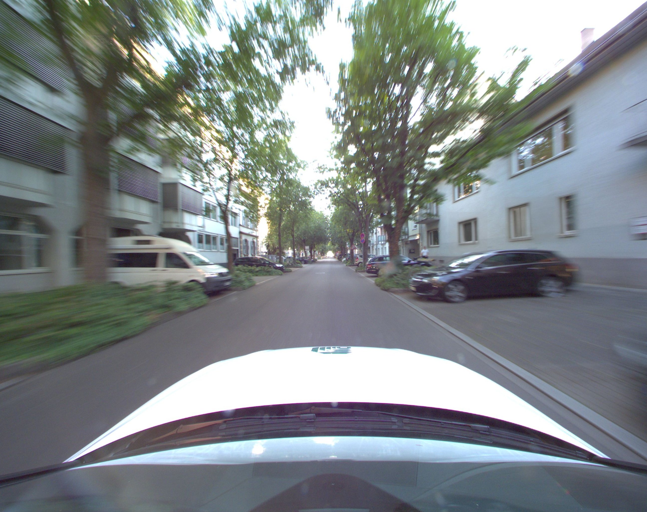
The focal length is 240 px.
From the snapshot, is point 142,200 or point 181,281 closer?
point 181,281

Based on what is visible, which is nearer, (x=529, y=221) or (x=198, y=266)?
(x=198, y=266)

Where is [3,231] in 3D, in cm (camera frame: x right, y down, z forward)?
(-1114, -79, 831)

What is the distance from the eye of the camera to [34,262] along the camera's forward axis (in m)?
9.14

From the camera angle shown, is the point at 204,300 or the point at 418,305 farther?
the point at 204,300

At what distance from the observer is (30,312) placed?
14.7 feet

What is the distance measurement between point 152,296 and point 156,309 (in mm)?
355

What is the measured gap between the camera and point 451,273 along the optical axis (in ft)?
23.7

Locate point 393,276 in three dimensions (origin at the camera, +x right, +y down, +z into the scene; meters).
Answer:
(2.77, 0.91, 10.19)

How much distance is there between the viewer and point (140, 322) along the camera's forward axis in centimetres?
525

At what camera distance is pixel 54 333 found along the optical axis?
12.3 ft

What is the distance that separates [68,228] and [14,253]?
196cm

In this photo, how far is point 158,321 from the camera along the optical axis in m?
5.89

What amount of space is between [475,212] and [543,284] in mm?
9066

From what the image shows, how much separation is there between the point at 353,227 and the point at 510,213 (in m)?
19.0

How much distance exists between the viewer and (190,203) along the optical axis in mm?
16978

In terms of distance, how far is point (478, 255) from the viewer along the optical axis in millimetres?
7462

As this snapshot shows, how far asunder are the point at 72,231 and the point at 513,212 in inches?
790

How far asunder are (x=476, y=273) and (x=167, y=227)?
17.2 metres

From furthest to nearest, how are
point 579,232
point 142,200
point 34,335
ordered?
point 142,200 > point 579,232 > point 34,335

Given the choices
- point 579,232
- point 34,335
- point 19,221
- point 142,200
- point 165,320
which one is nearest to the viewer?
point 34,335

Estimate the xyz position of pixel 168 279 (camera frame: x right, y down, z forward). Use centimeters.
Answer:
(-607, 94, 920)

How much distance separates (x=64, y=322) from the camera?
4163 mm
